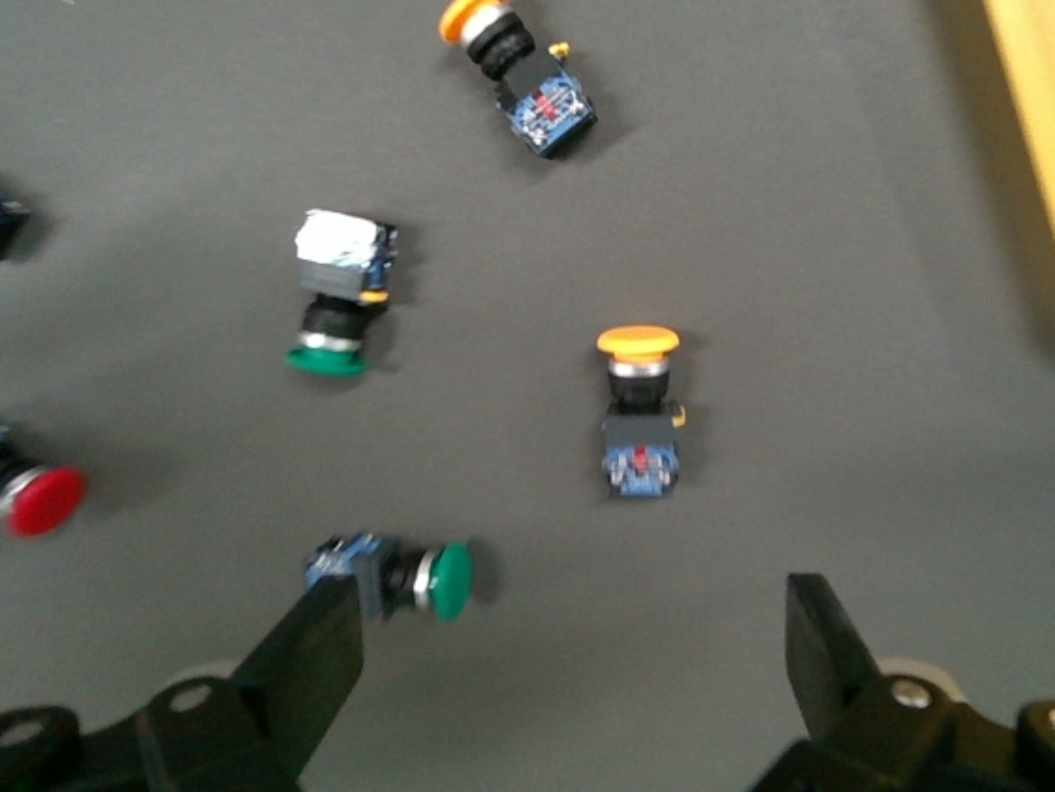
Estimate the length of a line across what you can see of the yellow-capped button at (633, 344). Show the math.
Actual size ≈ 3.8 cm
Endpoints: (597, 344), (677, 344)
Apparent size = 677 − 597 = 80 px
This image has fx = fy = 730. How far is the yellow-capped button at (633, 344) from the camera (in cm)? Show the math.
Depth = focal length × actual size ÷ apparent size = 730 × 3.8 ÷ 80 = 34.7 cm
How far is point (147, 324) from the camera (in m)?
0.39
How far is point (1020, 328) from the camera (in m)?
0.35
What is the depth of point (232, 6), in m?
0.36
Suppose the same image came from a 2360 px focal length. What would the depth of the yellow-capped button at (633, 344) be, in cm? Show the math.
Depth = focal length × actual size ÷ apparent size = 2360 × 3.8 ÷ 80 = 112.1 cm
